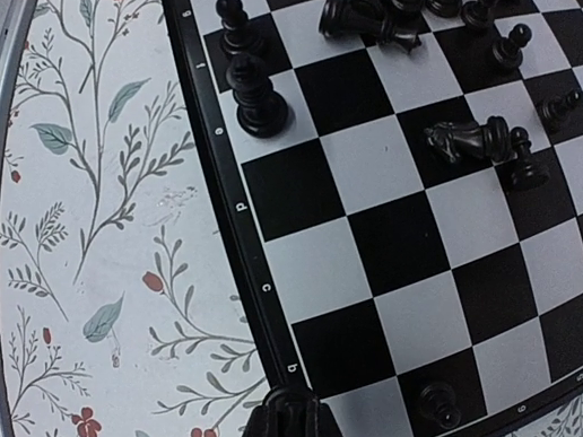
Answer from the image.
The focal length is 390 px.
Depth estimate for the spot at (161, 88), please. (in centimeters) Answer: 17.1cm
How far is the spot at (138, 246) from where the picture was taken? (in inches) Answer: 6.4in
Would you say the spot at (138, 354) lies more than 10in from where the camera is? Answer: no
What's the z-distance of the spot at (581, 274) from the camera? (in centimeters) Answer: 13.0cm
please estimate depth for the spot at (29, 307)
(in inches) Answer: 6.5in
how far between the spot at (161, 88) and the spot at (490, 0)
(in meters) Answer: 0.153m
